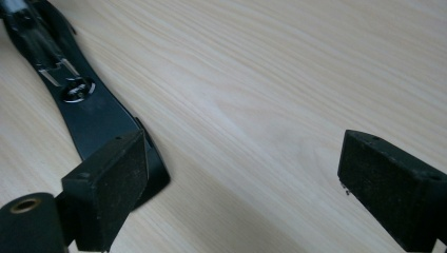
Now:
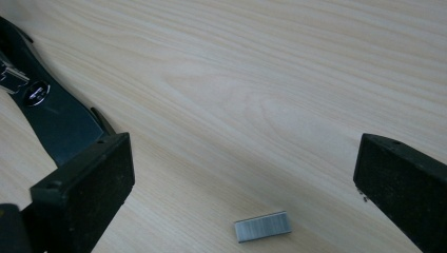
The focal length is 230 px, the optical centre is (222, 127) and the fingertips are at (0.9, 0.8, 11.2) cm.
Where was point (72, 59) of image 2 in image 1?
[117, 62]
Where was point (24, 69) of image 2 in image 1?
[72, 61]
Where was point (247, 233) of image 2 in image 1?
out of view
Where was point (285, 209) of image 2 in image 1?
out of view
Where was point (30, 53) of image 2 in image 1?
[75, 45]
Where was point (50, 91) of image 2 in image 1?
[94, 90]
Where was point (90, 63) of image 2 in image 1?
[136, 70]
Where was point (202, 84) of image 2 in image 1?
[256, 118]
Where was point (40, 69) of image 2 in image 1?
[85, 64]
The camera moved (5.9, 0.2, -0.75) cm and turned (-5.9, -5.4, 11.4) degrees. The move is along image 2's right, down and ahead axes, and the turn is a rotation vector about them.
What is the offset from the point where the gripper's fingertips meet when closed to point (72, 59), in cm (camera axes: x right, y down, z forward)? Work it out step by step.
In image 1: (117, 62)
Lens distortion: small
Corrected for the turn = (117, 62) rotated by (5.9, 5.4, -11.4) degrees = (127, 59)
Parallax in x = 127 - 72 = 55 px
Pixels from centre = 127 - 222 = -95 px
Depth = (focal length * move right - pixels from centre * move ahead) / parallax = (230 * 5.9 - (-95) * (-0.75)) / 55 = (1357 - 71.25) / 55 = 1285.75 / 55 = 23.4 cm
Right of the camera ≈ -15.5 cm
Down from the camera ≈ -7.0 cm
From the fingertips = (right, down, depth) - fingertips = (-15.5, -7.0, 23.4) - (0.9, 0.8, 11.2) = (-16.4, -7.8, 12.2) cm
If I closed now, would that point be between the fingertips? no
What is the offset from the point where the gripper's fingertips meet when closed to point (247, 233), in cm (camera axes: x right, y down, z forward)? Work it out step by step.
In image 1: out of view, so can't triangulate
Depth ≈ 14.2 cm
Right of the camera = (x - centre x) * depth / focal length = (247 - 222) * 14.2 / 230 = 1.5 cm
Down from the camera = (y - centre y) * depth / focal length = (233 - 127) * 14.2 / 230 = 6.5 cm
From the fingertips = (right, down, depth) - fingertips = (1.5, 6.5, 14.2) - (0.9, 0.8, 11.2) = (0.6, 5.7, 3.0) cm
If I closed now, would that point be between the fingertips? no
